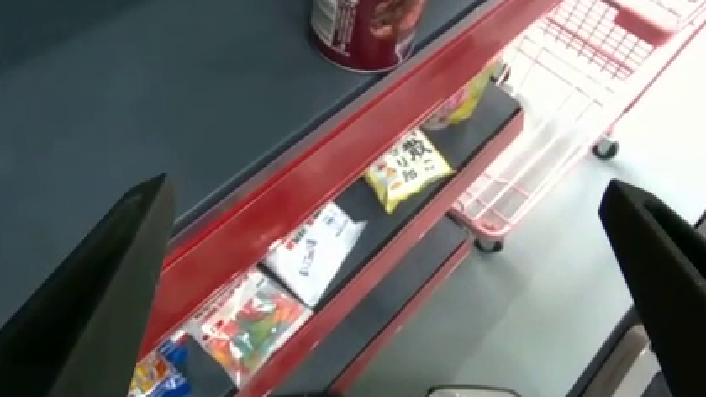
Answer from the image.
Question: Depth to point (x=231, y=127), please.
Answer: approximately 29.8 cm

Question: Depth to point (x=76, y=52), please.
Answer: approximately 31.4 cm

Question: Depth to point (x=358, y=359), please.
Answer: approximately 109.4 cm

Question: Depth to point (x=261, y=246), please.
Answer: approximately 29.8 cm

Question: Depth to point (x=632, y=137), please.
Answer: approximately 166.3 cm

Question: Depth to point (x=473, y=307), please.
Answer: approximately 130.4 cm

Question: Checking: how far is point (x=560, y=138) from my camera right now?
Answer: approximately 151.4 cm

Question: How far would I have to move to get from point (x=632, y=137) to point (x=261, y=246) in a straight line?
Answer: approximately 164.3 cm

